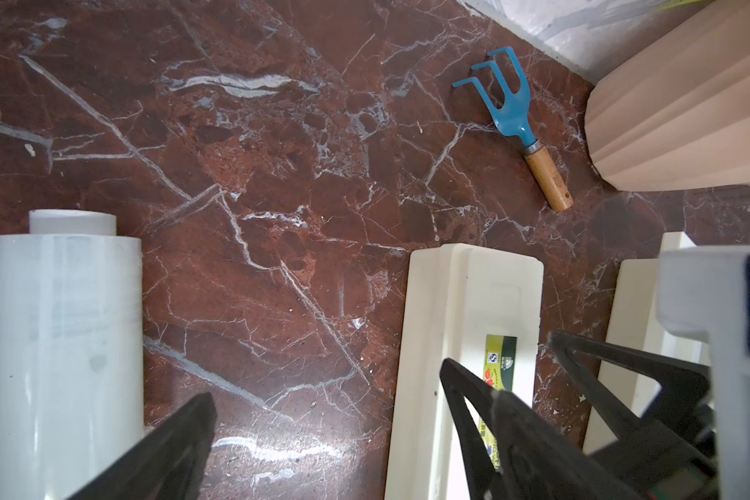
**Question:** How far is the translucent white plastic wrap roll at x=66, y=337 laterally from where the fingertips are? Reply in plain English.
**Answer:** The horizontal offset in the image from the tool tip to the translucent white plastic wrap roll at x=66, y=337 is 15.8 cm to the left.

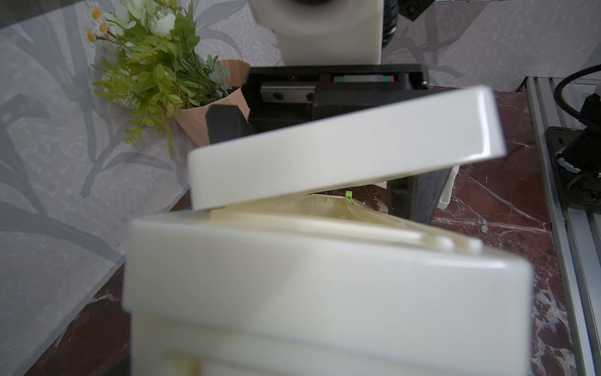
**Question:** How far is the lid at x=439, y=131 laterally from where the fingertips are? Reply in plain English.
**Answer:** The horizontal offset in the image from the tool tip to the lid at x=439, y=131 is 3.4 cm to the right.

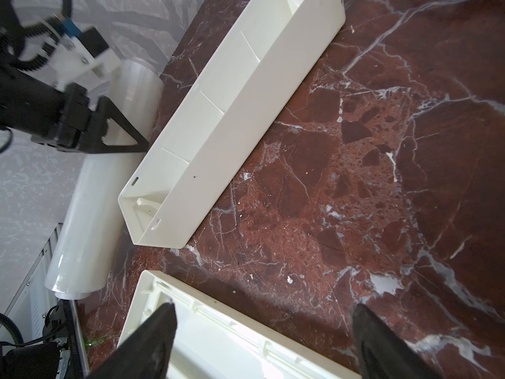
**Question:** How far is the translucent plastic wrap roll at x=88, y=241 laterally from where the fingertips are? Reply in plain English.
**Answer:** The horizontal offset in the image from the tool tip to the translucent plastic wrap roll at x=88, y=241 is 23.6 cm to the left.

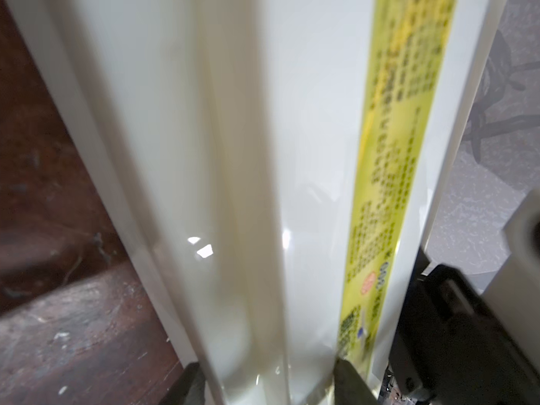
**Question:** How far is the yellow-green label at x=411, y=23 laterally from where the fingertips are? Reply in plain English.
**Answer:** The horizontal offset in the image from the tool tip to the yellow-green label at x=411, y=23 is 2.8 cm to the right.

